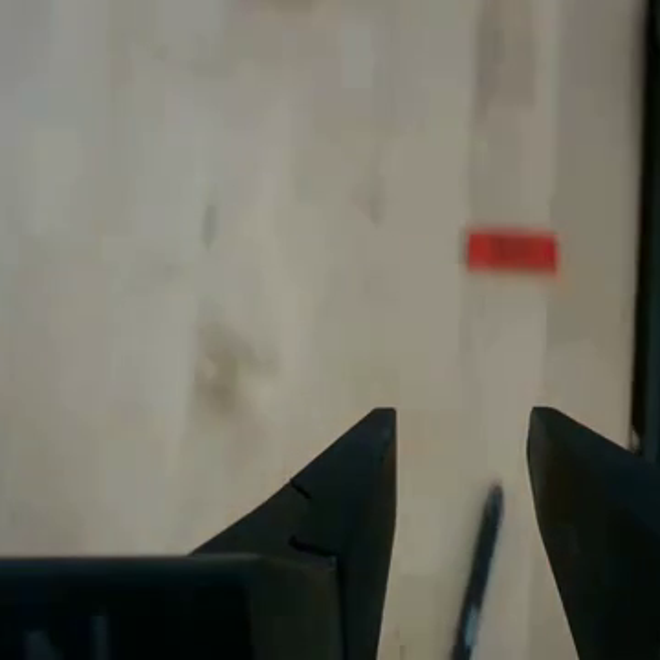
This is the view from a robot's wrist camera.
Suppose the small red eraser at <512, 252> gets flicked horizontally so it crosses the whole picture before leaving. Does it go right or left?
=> left
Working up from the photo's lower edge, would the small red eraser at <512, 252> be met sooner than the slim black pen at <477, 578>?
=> no
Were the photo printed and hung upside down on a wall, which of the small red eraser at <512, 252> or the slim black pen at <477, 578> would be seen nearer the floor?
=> the small red eraser
